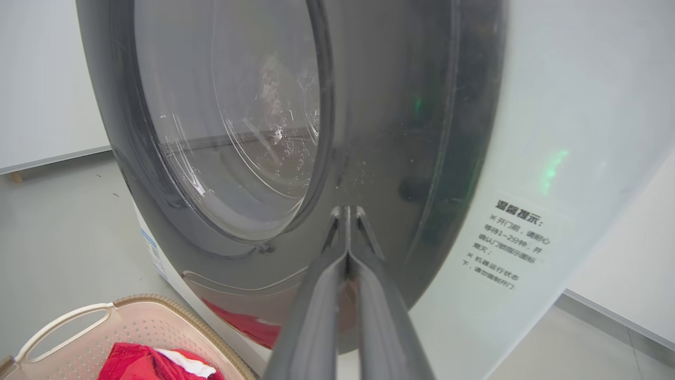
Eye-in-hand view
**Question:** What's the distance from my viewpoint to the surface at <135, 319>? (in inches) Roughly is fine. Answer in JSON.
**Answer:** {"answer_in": 15}

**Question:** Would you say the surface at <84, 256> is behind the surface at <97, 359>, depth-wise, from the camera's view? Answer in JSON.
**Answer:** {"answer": true}

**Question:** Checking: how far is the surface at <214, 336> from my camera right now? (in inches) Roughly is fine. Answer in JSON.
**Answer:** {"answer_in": 14}

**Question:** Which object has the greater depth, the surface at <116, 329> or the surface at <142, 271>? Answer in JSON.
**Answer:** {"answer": "surface at <142, 271>"}

